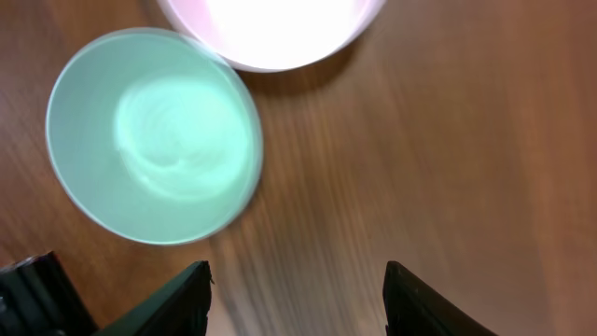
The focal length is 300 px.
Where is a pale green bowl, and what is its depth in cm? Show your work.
Position in the image: (154, 131)
Opposite edges: (59, 78), (249, 196)
Apparent size = √((249 − 59)² + (196 − 78)²) = 224 px
True size ≈ 14.7 cm
Distance = focal length × true size / apparent size = 300 × 14.7 / 224 = 19.7 cm
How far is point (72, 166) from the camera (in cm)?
20.8
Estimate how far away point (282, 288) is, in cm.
24.2
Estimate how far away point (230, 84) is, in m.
0.210
